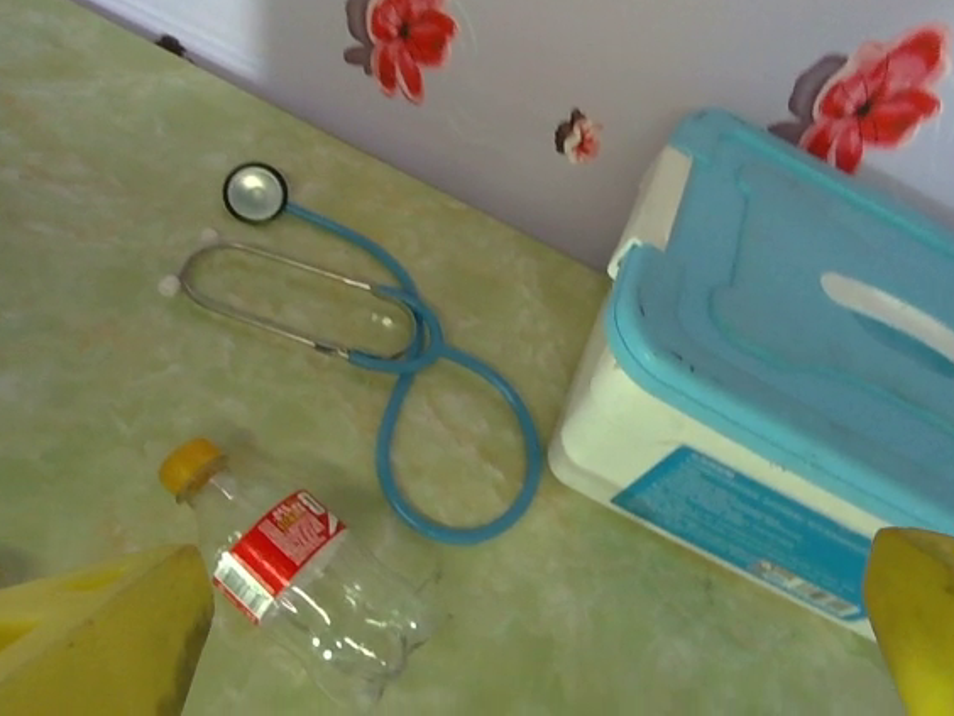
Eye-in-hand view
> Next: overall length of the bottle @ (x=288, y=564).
My estimate is 6.3 inches.
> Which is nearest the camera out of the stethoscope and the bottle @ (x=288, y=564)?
Looks like the bottle.
